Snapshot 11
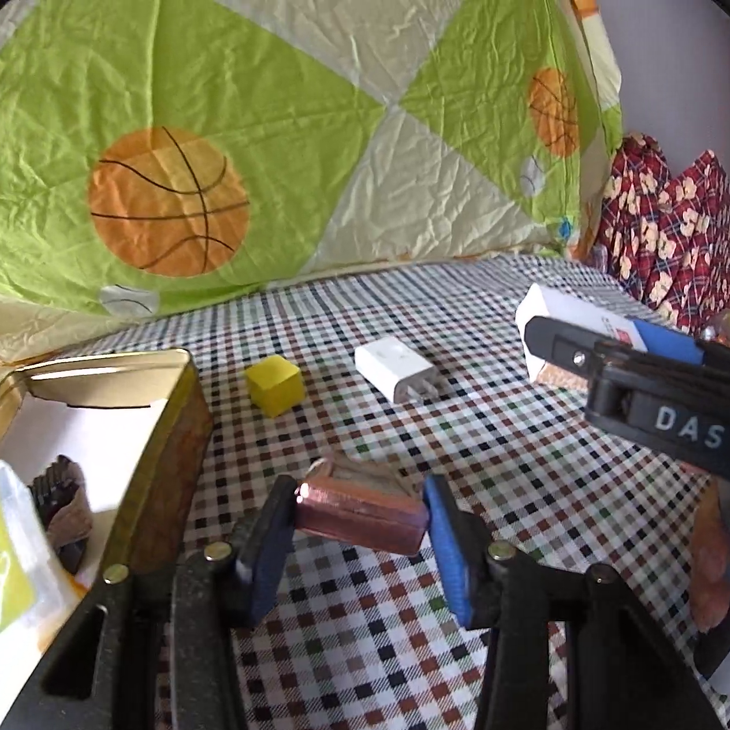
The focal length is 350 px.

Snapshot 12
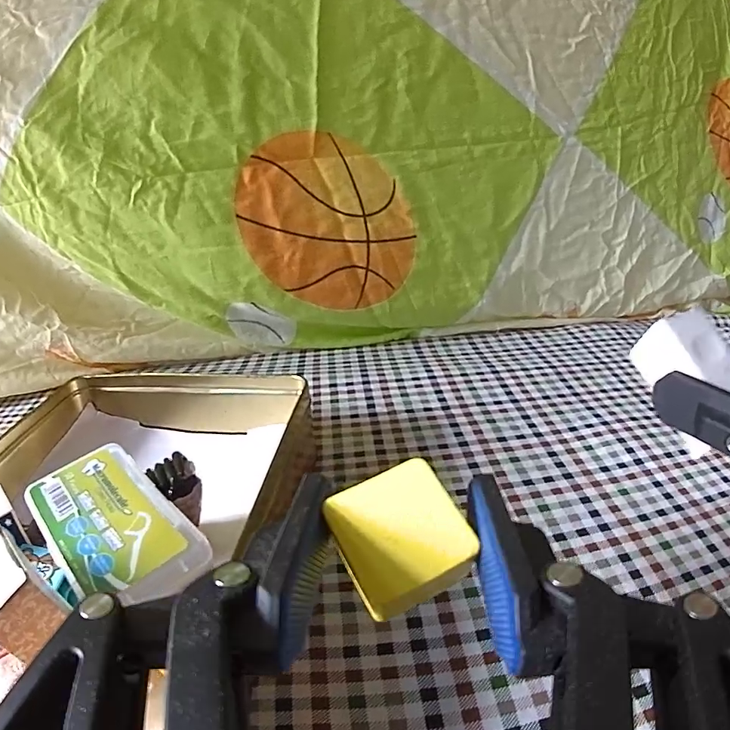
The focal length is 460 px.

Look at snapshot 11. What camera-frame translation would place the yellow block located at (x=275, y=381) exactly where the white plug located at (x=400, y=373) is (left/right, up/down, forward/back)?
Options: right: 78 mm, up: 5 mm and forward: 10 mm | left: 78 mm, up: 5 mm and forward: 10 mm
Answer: right: 78 mm, up: 5 mm and forward: 10 mm
